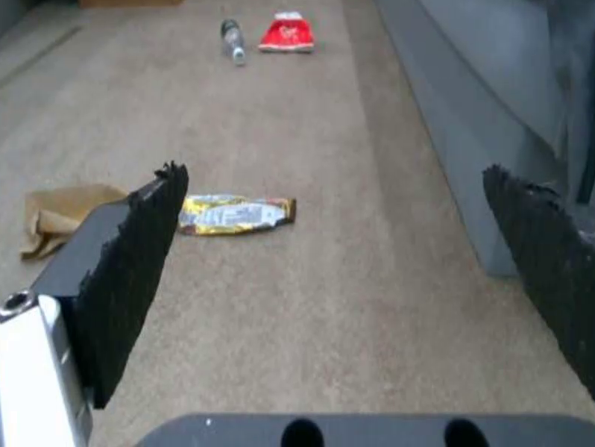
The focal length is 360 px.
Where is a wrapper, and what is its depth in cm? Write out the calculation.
Location: (235, 215)
Opposite edges: (237, 195), (237, 234)
Size in pixels = 234 − 195 = 39 px
Real size ≈ 5.8 cm
Distance from the camera = focal length × real size ÷ size in pixels = 360 × 5.8 ÷ 39 = 53.5 cm
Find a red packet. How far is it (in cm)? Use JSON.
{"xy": [288, 33], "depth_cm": 106.0}
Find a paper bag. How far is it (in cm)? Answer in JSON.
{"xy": [60, 215], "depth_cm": 52.2}
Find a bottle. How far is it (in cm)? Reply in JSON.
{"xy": [233, 40], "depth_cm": 101.6}
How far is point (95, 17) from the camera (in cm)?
134.4
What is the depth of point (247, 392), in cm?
38.9
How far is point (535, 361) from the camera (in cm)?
40.5
